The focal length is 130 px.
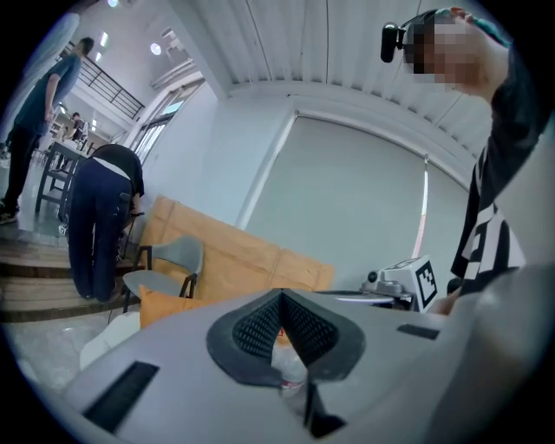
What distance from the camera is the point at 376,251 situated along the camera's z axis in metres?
1.035

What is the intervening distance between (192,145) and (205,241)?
4.433ft

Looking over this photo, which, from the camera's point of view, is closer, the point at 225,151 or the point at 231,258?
the point at 231,258

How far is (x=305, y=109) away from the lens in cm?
131.0

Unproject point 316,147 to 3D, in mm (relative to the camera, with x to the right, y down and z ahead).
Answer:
(415, -809, 1277)

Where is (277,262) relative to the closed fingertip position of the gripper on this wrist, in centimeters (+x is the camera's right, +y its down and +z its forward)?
(-1.3, 24.3, 83.0)

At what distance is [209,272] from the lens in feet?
3.300

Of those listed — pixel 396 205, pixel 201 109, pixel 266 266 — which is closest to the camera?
pixel 266 266

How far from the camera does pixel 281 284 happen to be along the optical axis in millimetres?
907

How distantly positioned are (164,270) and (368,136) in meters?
2.685

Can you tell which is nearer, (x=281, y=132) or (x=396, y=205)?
(x=396, y=205)

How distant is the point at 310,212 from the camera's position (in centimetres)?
117.9

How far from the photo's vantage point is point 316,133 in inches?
51.54

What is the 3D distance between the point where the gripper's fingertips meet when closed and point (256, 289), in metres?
0.955

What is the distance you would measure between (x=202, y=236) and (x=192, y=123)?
1859 millimetres

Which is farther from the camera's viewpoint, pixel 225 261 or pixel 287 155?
pixel 287 155

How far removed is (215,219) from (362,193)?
1383 millimetres

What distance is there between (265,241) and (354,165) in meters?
1.161

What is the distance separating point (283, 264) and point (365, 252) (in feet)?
2.524

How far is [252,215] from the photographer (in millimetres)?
1259

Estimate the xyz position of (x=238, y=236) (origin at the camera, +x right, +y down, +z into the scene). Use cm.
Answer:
(-32.7, 11.3, 102.1)

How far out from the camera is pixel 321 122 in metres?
1.330

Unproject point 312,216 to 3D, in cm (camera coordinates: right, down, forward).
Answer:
(31.1, -5.4, 117.1)

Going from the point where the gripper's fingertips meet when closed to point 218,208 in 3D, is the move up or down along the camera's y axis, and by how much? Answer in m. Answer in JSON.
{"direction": "up", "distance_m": 0.181}

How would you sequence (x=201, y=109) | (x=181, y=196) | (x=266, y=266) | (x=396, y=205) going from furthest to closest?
(x=201, y=109), (x=181, y=196), (x=396, y=205), (x=266, y=266)

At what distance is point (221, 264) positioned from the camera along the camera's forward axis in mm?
1003

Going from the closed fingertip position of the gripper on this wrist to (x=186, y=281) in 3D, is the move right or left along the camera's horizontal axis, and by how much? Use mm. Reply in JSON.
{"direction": "left", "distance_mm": 595}
